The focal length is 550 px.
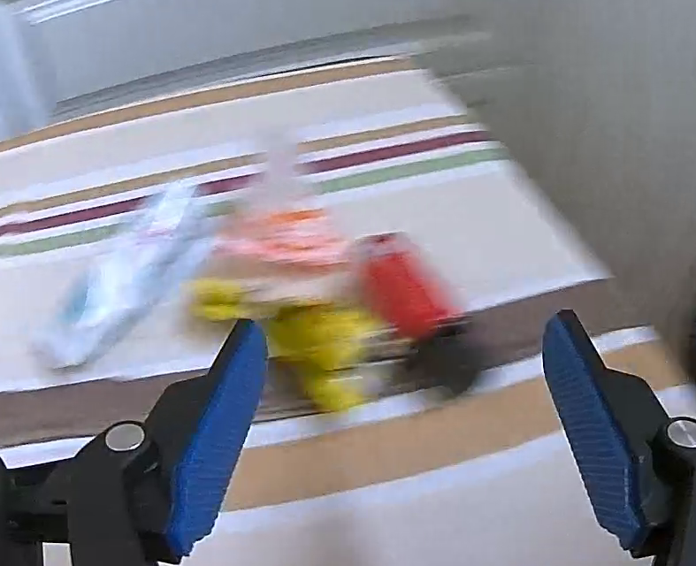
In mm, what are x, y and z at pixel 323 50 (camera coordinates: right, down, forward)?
(-37, -305, 672)

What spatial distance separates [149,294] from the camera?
0.226 metres

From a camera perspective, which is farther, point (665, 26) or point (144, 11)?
point (144, 11)

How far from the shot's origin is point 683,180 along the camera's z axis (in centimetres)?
55.4

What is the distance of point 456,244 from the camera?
23.9cm

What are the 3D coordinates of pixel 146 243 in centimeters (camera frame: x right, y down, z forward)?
(-8.7, -1.4, 22.2)

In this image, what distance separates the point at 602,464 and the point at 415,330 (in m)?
0.110

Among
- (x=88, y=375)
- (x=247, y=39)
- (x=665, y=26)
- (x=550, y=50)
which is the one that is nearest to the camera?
(x=88, y=375)

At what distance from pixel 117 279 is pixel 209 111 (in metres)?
0.176

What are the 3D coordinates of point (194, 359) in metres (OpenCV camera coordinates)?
(-0.062, 0.032, 0.212)

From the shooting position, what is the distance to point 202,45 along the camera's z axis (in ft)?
2.024

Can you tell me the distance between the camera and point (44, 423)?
0.633ft

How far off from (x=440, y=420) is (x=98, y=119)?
323mm

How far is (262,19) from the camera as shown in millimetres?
615

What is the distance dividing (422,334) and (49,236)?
215 millimetres

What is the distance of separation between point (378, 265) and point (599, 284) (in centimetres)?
9.5

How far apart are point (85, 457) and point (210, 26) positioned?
64.0 cm

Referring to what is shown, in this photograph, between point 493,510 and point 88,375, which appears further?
point 88,375

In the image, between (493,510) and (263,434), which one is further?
(263,434)

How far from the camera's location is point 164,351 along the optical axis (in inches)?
8.48

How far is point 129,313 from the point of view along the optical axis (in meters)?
0.220

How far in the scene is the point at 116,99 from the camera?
0.637 meters

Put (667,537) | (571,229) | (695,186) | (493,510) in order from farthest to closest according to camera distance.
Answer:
(571,229) > (695,186) > (493,510) > (667,537)
